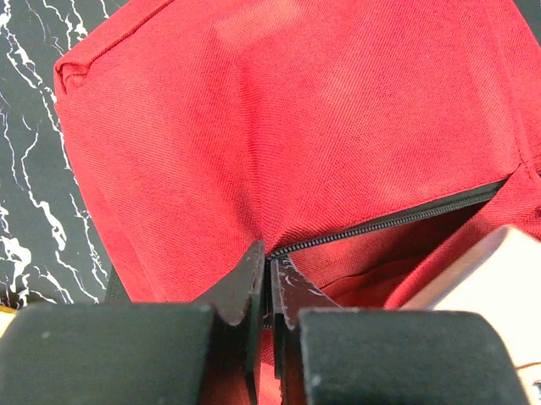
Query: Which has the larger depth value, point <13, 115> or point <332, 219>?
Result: Point <13, 115>.
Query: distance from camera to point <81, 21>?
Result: 310 millimetres.
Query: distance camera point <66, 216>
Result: 326 millimetres.
